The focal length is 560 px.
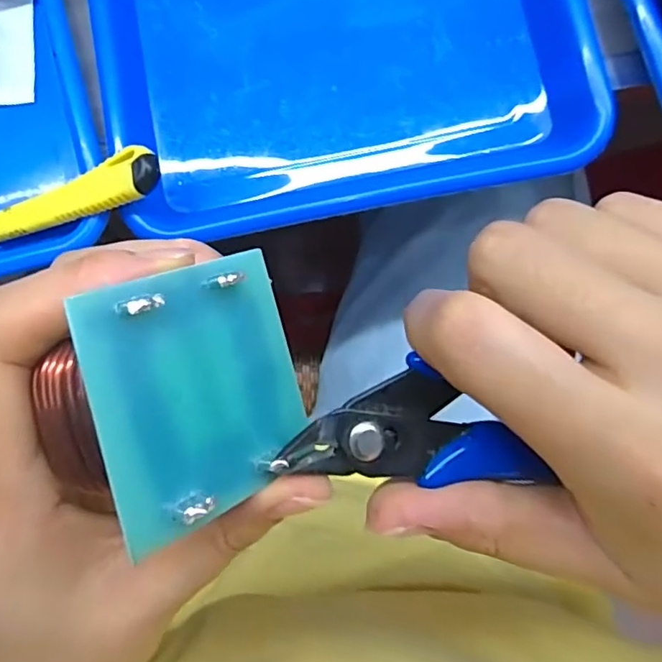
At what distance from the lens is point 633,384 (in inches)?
4.46

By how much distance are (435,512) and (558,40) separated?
0.261m

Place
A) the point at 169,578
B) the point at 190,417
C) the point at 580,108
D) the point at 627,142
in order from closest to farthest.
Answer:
1. the point at 190,417
2. the point at 169,578
3. the point at 580,108
4. the point at 627,142

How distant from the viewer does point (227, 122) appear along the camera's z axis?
294 millimetres

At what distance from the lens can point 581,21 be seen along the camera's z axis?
0.889 feet

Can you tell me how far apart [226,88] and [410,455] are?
24.7cm

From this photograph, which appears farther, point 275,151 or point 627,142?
point 627,142

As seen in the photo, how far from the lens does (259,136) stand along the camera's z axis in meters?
0.294

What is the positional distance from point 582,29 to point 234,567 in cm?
31.3

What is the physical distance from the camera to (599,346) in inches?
4.60

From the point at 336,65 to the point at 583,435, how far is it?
10.00 inches

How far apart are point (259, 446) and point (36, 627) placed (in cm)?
6.1

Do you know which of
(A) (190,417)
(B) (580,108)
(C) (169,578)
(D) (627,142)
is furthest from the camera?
(D) (627,142)

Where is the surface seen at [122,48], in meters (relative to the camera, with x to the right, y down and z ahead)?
(-0.117, -0.158, 0.276)

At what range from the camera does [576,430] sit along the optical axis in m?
0.109

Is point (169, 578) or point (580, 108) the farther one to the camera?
point (580, 108)

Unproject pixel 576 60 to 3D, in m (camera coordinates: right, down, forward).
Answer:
(0.120, -0.137, 0.274)

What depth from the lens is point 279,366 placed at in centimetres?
12.3

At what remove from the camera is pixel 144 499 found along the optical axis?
0.100 m

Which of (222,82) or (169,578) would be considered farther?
(222,82)

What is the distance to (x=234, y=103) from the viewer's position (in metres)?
0.294

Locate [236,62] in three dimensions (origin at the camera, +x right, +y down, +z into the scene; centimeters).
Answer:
(-5.6, -15.5, 29.4)

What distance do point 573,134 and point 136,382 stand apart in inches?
10.10
